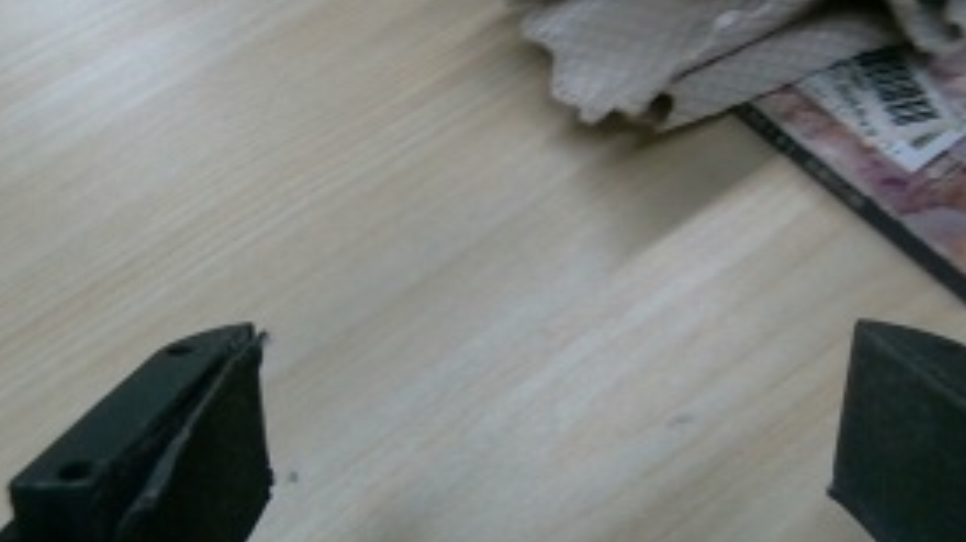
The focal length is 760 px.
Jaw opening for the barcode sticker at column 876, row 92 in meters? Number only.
0.026
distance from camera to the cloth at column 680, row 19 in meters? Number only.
0.153
